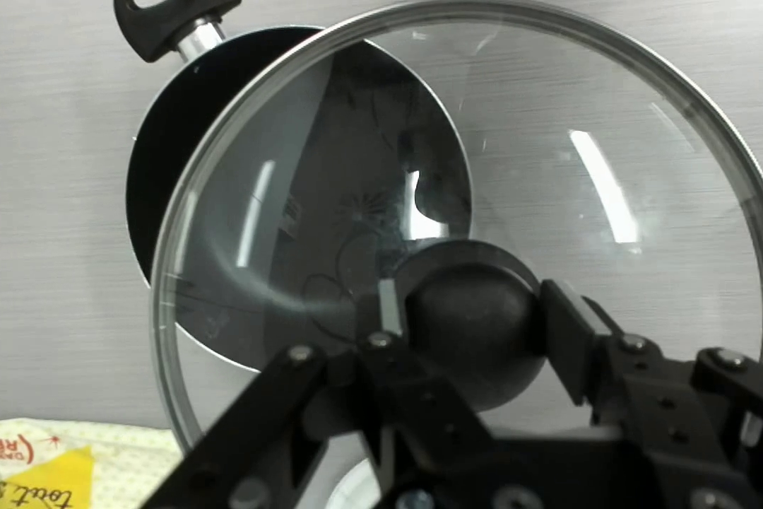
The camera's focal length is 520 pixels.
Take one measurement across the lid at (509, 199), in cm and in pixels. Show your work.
True size ≈ 23.3 cm
Edges: (159, 241), (758, 170)
Apparent size = √((758 − 159)² + (241 − 170)²) = 603 px
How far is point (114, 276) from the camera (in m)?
0.508
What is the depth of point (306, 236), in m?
0.228
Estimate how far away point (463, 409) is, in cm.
9.5
